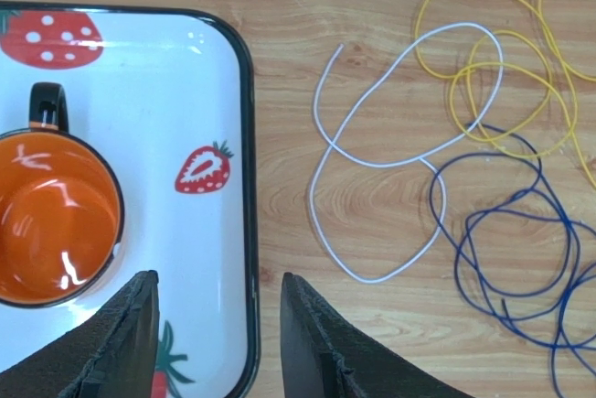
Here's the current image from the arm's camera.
Input: Right or left? Which way must the orange mug be moved for it to appear horizontally centred in the photo?
Output: right
Input: Along the gripper's pointing axis, does a displacement of 0.09 meters bring the fingertips beyond the plane level with the orange mug? Return a boolean.
Output: false
